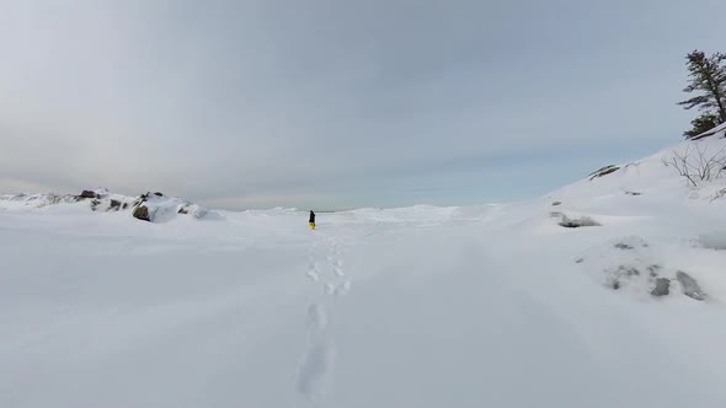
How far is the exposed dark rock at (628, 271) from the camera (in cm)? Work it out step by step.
Edges: (618, 269), (640, 273)
Real span ≈ 31.9 cm
Span in pixels = √((640 − 618)² + (273 − 269)²) = 22 px
Focal length ≈ 250 px
Depth = focal length × real span / span in pixels = 250 × 31.9 / 22 = 362.5 cm
